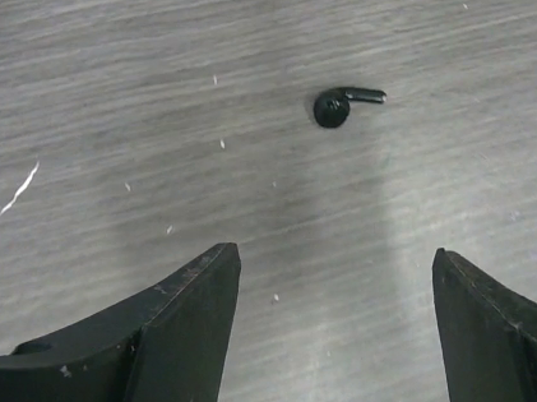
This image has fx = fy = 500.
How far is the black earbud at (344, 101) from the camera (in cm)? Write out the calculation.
Physical size ≈ 2.6 cm
Opposite edges: (316, 117), (369, 89)
Apparent size = √((369 - 316)² + (117 - 89)²) = 60 px
Distance from the camera = focal length · physical size / apparent size = 500 · 2.6 / 60 = 21.7 cm
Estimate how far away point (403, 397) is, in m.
0.23
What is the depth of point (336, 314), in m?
0.22
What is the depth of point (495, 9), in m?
0.23
